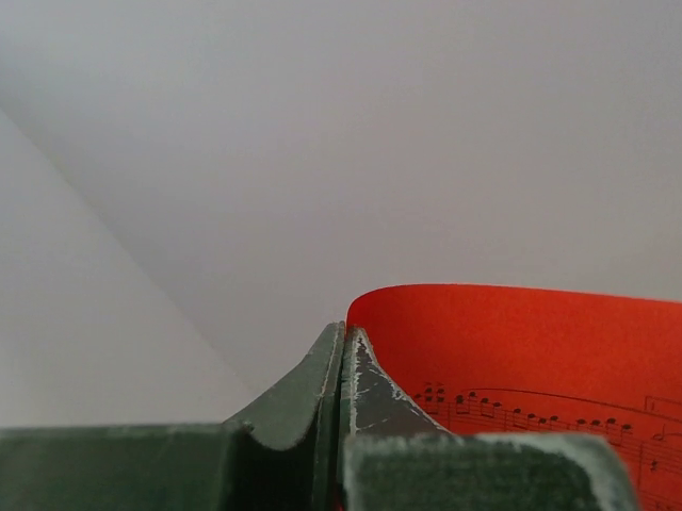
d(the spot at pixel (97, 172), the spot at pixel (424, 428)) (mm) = 615
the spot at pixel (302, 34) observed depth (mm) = 512
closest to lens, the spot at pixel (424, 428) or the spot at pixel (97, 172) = spot at pixel (424, 428)
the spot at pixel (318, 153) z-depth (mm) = 566
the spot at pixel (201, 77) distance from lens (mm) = 531
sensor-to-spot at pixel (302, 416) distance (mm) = 78
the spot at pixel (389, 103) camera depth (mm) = 545
